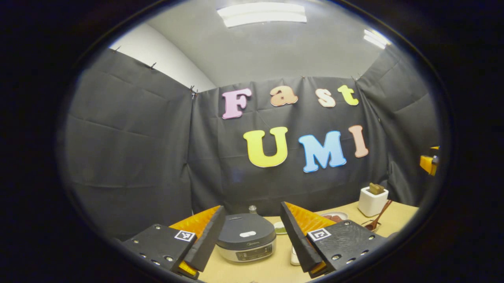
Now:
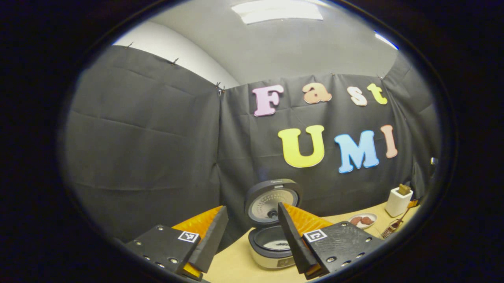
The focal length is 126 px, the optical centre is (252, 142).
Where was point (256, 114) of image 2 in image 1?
[224, 117]
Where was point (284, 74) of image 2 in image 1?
[257, 77]
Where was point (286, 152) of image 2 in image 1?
[251, 152]
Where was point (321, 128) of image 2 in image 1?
[285, 129]
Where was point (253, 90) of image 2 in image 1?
[223, 94]
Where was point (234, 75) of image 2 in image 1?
[210, 78]
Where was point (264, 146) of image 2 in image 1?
[229, 147]
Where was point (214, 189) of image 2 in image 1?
[185, 188]
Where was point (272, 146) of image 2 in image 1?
[238, 147]
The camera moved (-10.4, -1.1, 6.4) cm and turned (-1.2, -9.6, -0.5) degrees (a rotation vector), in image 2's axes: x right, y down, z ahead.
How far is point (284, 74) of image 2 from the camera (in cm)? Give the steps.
Match in image 1: (257, 77)
Lens distortion: too large to triangulate
Estimated depth ≈ 245.1 cm
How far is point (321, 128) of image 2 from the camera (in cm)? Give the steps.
Match in image 1: (285, 129)
Lens distortion: too large to triangulate
Estimated depth ≈ 85.4 cm
